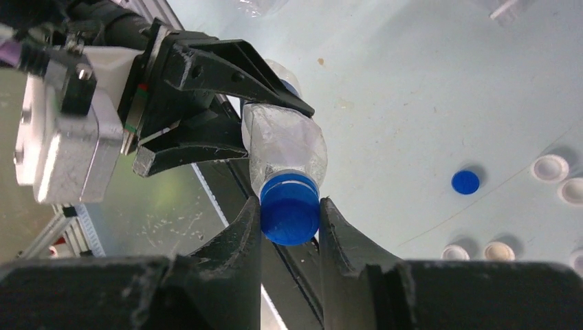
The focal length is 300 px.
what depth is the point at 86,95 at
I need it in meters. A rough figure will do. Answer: 0.11 meters
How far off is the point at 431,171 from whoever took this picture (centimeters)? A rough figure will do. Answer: 39 centimeters
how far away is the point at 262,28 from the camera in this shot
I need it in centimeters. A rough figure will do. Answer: 49 centimeters
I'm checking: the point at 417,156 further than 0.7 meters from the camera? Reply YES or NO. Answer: NO
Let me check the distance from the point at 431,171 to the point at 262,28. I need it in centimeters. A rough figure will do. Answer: 35 centimeters
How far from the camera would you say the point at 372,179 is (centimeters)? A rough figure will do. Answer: 42 centimeters
